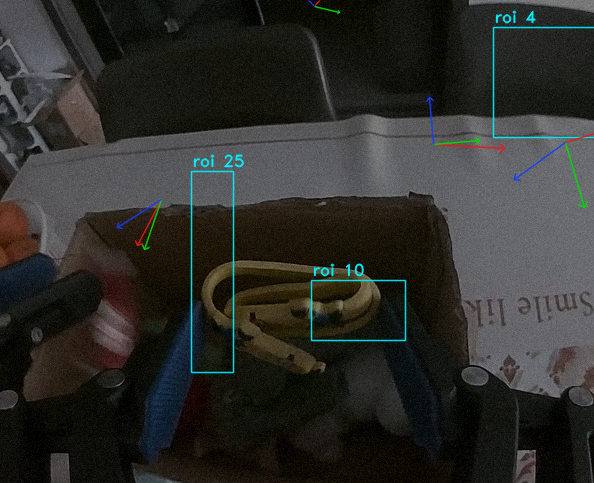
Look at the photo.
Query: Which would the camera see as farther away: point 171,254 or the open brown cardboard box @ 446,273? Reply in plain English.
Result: Point 171,254 is farther.
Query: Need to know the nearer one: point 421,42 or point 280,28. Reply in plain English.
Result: Pretty sure it's point 280,28.
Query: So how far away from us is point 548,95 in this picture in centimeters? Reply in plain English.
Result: Somewhere near 41.2 cm.
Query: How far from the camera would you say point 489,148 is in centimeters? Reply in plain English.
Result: Roughly 39.4 cm from the viewpoint.
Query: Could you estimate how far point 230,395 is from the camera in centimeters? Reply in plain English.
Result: Point 230,395 sits about 23.0 cm away.
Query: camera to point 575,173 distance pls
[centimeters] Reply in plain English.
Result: Roughly 34.7 cm.
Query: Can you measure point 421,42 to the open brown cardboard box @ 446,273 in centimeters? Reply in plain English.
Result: Around 149.9 cm.
